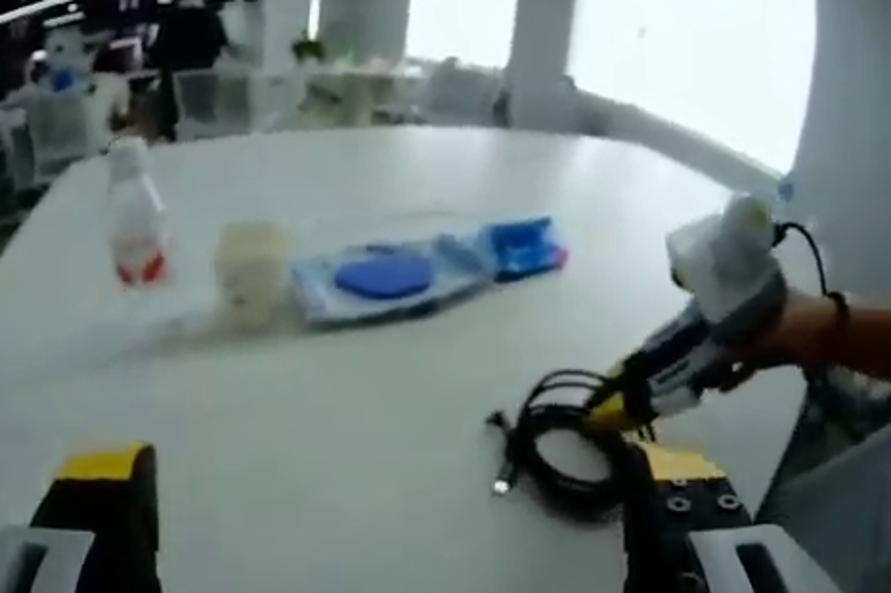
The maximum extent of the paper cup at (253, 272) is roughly 10 centimetres.
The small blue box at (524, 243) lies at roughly 50 centimetres from the camera.
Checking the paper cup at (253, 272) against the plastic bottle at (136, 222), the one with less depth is the plastic bottle.
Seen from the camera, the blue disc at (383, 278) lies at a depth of 42 centimetres.
